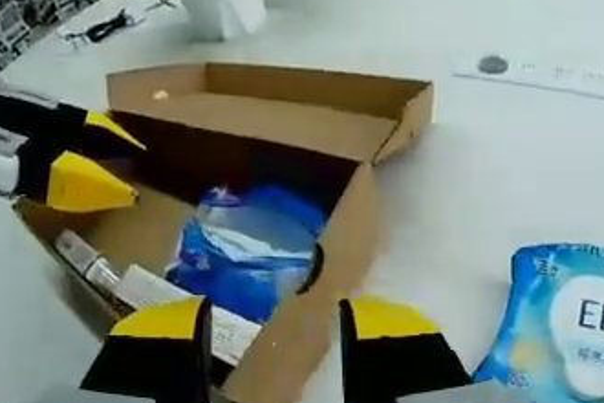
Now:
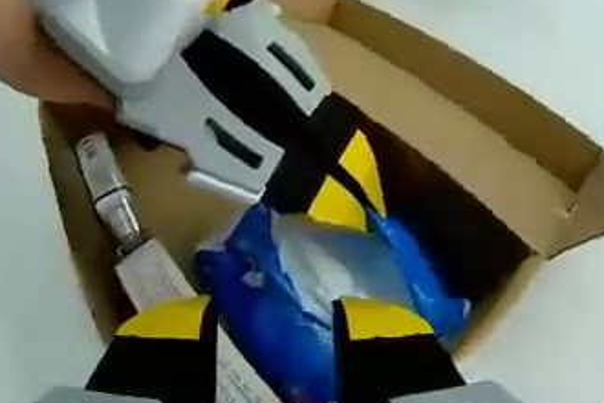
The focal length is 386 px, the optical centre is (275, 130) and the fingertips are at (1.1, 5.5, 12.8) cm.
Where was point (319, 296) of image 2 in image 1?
[246, 255]
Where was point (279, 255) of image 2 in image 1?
[211, 242]
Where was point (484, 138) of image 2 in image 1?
[321, 116]
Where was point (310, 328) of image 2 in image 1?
[249, 275]
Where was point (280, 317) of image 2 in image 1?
[228, 277]
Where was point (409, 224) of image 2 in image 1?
[284, 186]
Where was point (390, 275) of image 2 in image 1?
[291, 225]
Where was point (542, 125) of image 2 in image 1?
[356, 87]
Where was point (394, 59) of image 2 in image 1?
[259, 95]
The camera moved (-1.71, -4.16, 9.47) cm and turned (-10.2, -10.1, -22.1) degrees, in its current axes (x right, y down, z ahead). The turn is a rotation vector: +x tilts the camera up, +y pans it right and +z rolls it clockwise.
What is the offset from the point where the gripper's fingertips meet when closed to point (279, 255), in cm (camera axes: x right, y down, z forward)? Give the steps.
In image 1: (211, 242)
Lens distortion: small
With the camera's turn undone = (211, 242) rotated by (10.2, 10.1, 22.1) degrees = (256, 153)
Disparity in y = 153 − 255 = -102 px
Pixels from centre = 153 − 130 = 23 px
Depth = (focal length × move down − pixels from centre × move ahead) / disparity = (386 × (-4.16) − 23 × 9.47) / (-102) = (-1605.76 − 217.81) / (-102) = -1823.57 / (-102) = 17.9 cm
Right of the camera ≈ 0.2 cm
Down from the camera ≈ 6.0 cm
From the fingertips = (right, down, depth) − fingertips = (0.2, 6.0, 17.9) − (1.1, 5.5, 12.8) = (-0.9, 0.5, 5.1) cm
Is that point where the fingertips would close? no
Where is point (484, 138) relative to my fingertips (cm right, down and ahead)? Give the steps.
In image 1: (321, 116)
Lens distortion: too large to triangulate
Estimated depth ≈ 26.1 cm
Right of the camera ≈ 15.8 cm
Down from the camera ≈ 0.6 cm
From the fingertips = (right, down, depth) − fingertips = (15.8, 0.6, 26.1) − (1.1, 5.5, 12.8) = (14.7, -4.9, 13.3) cm
Is that point where the fingertips would close? no
